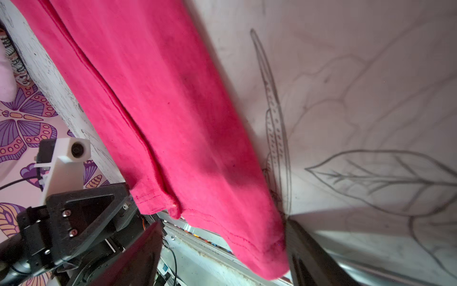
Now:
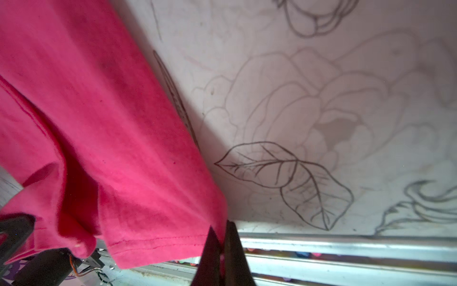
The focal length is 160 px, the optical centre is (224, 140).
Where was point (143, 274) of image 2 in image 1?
[199, 253]
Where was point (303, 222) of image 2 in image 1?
[441, 270]
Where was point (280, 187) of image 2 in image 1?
[411, 216]
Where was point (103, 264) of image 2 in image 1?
[166, 233]
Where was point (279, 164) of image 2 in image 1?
[422, 186]
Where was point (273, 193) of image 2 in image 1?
[394, 221]
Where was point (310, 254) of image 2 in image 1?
out of view
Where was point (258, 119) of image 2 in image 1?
[403, 118]
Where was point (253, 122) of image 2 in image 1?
[389, 122]
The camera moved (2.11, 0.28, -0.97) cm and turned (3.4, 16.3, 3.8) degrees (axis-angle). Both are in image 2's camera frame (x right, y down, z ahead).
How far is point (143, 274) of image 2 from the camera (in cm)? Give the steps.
In image 1: (199, 253)
Lens distortion: small, but non-square pixels can throw off triangulation
Depth ≈ 22.5 cm
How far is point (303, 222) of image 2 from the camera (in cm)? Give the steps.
In image 1: (441, 270)
Lens distortion: small, but non-square pixels can throw off triangulation
Depth ≈ 8.7 cm
